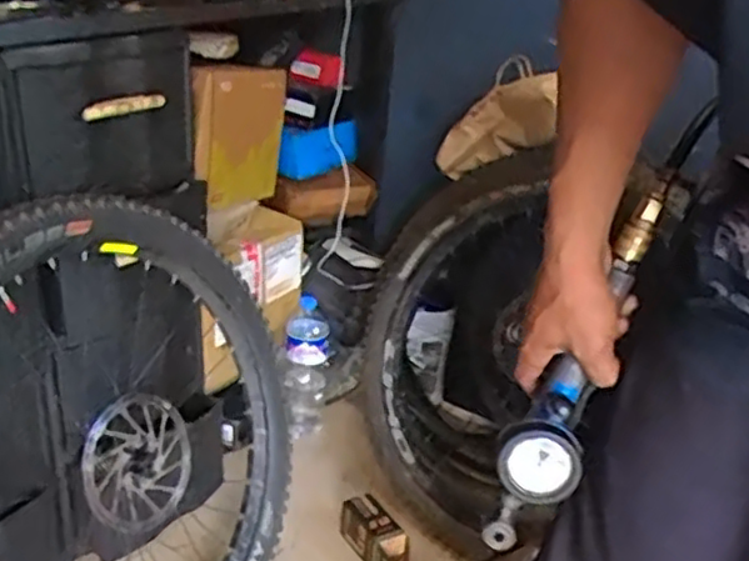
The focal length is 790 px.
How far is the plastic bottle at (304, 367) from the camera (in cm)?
162.6
